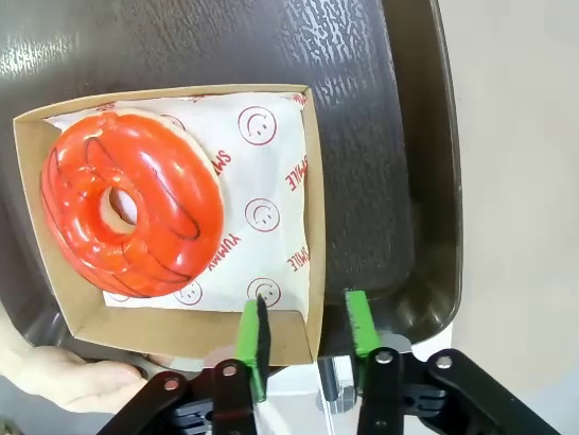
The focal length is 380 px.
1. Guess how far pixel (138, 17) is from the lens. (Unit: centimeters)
About 17.0 centimetres.
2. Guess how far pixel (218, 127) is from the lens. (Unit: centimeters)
About 15.9 centimetres.
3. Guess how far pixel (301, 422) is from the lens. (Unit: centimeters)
About 53.3 centimetres.
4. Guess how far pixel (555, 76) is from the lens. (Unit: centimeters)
About 34.0 centimetres.
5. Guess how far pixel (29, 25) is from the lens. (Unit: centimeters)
About 17.4 centimetres.
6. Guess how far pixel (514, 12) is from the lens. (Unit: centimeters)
About 31.9 centimetres.
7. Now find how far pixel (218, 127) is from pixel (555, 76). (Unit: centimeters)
About 39.6 centimetres.
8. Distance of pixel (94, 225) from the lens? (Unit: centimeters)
About 16.3 centimetres.
